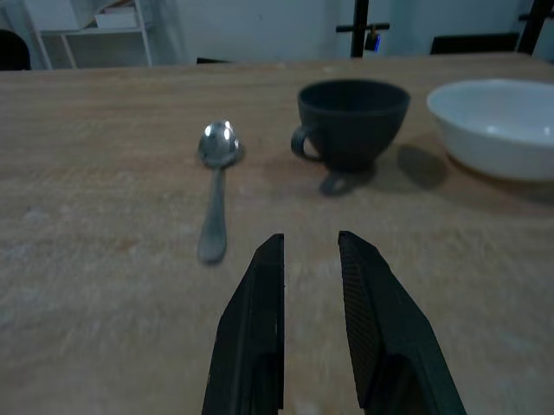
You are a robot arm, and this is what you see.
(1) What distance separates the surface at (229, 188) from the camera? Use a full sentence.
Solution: The distance from the camera to the surface at (229, 188) is 12 inches.
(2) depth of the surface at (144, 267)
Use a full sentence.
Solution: Measured from the camera, the surface at (144, 267) is 9 inches away.
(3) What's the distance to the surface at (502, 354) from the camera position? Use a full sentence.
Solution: The z-distance from the camera to the surface at (502, 354) is 7 inches.
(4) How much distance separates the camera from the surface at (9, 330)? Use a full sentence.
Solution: From where the picture was taken, the surface at (9, 330) is about 8 inches away.
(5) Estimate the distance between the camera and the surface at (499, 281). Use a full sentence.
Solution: By my estimate, the surface at (499, 281) is 8 inches from the camera.
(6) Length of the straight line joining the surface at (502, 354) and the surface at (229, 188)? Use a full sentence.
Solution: A string stretched from the surface at (502, 354) to the surface at (229, 188) would measure 9 inches.
